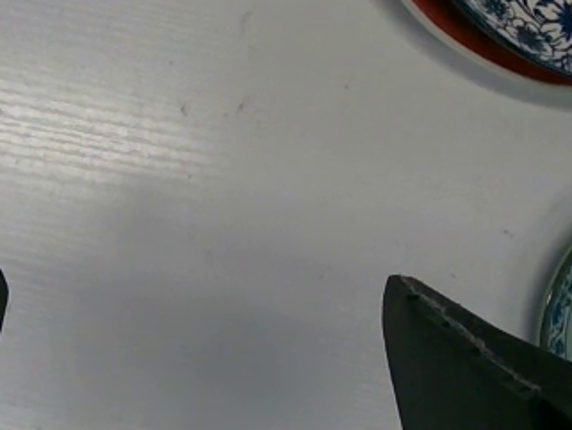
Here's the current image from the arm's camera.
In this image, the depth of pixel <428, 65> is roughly 33.6cm.
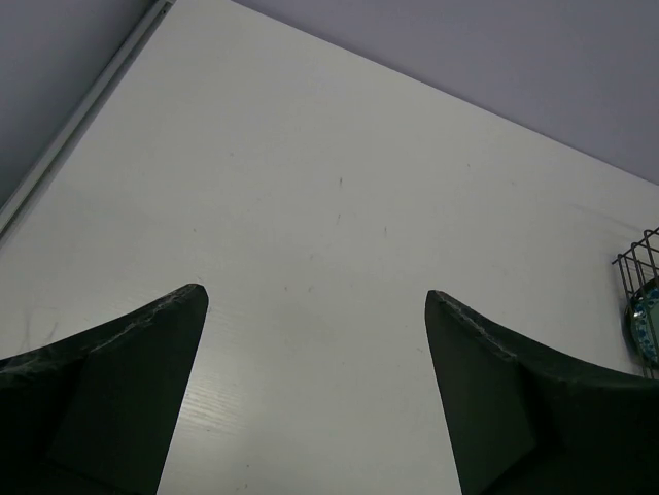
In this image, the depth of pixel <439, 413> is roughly 43.0cm.
